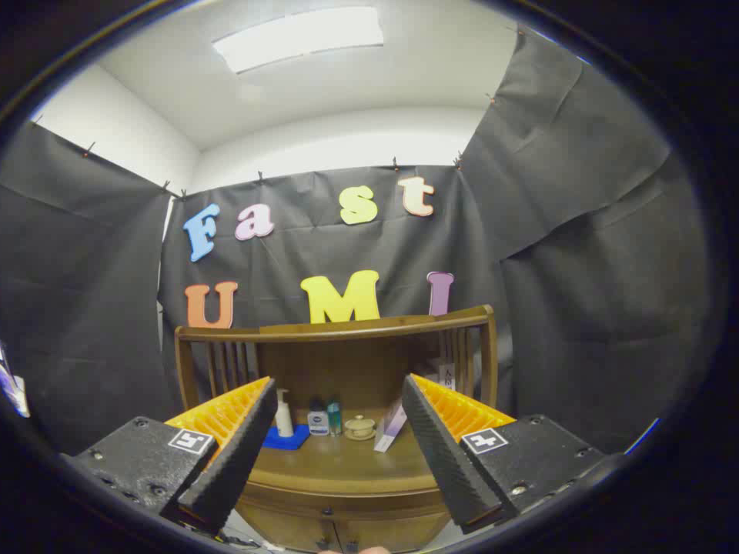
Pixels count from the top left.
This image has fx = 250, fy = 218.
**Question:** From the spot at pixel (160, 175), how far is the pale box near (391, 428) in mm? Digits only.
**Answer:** 2574

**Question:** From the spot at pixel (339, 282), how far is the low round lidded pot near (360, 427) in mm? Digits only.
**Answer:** 688

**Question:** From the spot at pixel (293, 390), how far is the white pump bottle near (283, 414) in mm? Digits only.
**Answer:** 98

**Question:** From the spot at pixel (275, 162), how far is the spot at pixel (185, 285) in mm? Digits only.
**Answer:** 1295

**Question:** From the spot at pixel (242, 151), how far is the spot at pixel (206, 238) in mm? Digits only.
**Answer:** 1347

